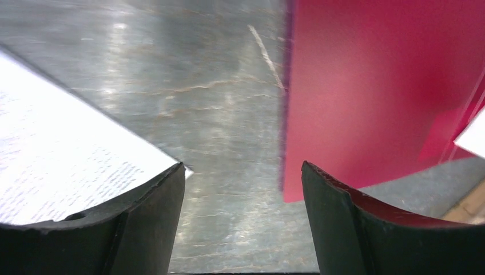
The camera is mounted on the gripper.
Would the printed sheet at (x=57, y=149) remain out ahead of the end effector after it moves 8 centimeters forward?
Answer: no
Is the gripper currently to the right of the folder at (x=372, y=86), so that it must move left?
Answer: no
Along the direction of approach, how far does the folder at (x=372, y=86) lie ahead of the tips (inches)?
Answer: 4.6
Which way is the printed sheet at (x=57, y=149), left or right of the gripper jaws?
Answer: left
